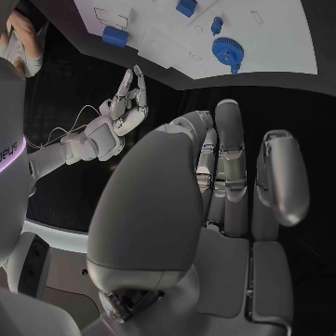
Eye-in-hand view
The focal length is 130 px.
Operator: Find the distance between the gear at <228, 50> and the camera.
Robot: 15.8 cm
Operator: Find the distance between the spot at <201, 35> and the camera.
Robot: 16.9 cm
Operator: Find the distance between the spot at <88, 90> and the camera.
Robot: 95.7 cm
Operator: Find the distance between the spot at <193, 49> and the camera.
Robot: 22.1 cm
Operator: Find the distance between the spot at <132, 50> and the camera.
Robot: 35.5 cm
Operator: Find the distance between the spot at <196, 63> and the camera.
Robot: 28.4 cm
